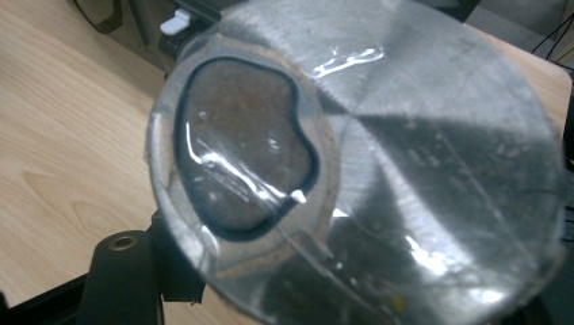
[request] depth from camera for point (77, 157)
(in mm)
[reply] 270 mm
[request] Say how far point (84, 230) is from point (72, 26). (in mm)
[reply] 240 mm
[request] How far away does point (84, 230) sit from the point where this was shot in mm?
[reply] 245 mm
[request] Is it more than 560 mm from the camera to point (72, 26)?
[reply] no
